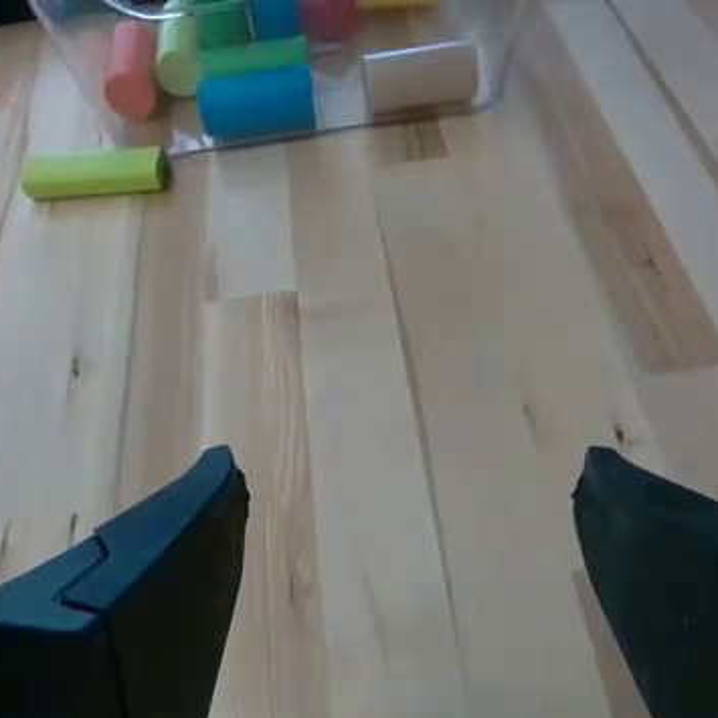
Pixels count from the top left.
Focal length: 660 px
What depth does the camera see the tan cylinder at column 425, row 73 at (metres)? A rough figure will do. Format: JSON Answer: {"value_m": 0.36}
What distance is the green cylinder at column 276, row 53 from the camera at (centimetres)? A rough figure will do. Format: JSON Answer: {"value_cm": 37}
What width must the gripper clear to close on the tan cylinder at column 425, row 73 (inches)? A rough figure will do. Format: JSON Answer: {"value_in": 1}
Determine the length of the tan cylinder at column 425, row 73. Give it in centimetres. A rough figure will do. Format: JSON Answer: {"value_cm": 7}
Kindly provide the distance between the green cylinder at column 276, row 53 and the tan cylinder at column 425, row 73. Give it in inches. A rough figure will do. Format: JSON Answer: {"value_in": 3}
